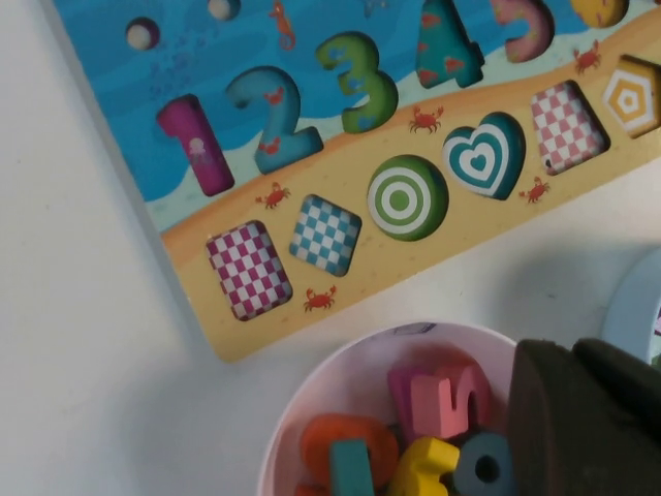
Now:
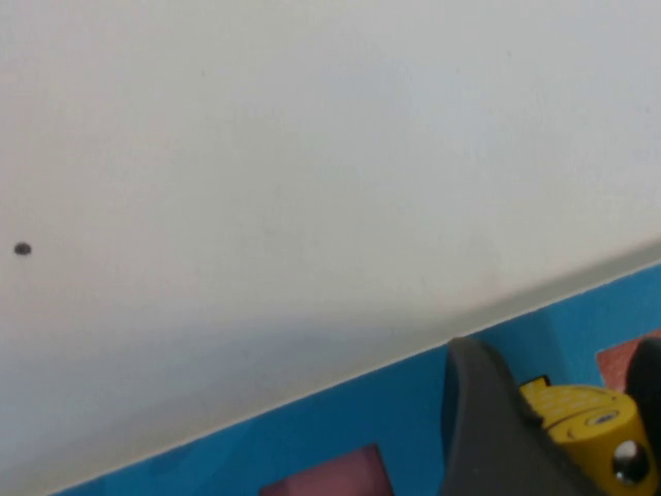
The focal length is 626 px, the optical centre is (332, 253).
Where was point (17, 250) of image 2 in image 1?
out of view
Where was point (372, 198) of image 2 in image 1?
out of view
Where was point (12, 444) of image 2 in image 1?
out of view
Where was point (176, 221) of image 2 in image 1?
out of view
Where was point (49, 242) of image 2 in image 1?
out of view
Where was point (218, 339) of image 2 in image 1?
out of view
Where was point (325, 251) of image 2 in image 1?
out of view
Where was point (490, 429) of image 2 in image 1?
on the gripper
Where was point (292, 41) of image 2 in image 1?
out of view
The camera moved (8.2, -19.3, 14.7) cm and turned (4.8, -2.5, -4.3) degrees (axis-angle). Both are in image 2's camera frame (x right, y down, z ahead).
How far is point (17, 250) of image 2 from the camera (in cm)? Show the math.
Same point in image 1: out of view, so can't triangulate
Depth ≈ 14.2 cm
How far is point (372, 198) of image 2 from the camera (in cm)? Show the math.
Same point in image 1: out of view, so can't triangulate
Depth ≈ 15.5 cm
